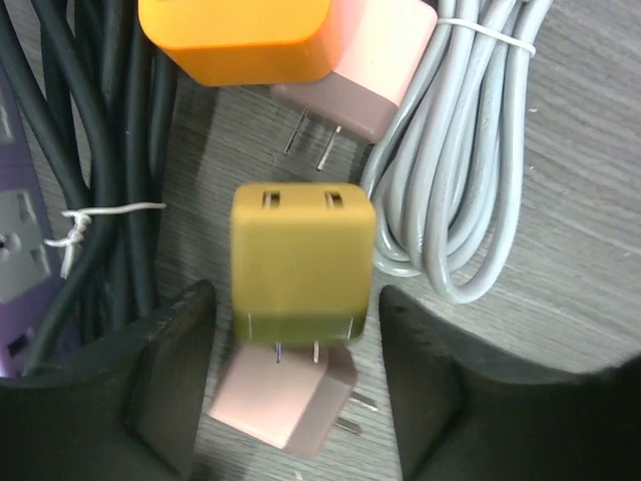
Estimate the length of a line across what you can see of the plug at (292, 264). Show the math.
True span ≈ 3.7 cm
Edges: (231, 264), (372, 264)
Apparent span = 372 − 231 = 141 px
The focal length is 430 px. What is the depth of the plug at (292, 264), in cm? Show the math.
Distance = focal length × true span ÷ apparent span = 430 × 3.7 ÷ 141 = 11.3 cm
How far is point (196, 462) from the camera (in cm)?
10.5
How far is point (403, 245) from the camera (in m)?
0.156
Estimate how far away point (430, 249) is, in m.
0.146
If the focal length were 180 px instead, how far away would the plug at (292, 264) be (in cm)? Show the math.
Distance = focal length × true span ÷ apparent span = 180 × 3.7 ÷ 141 = 4.7 cm
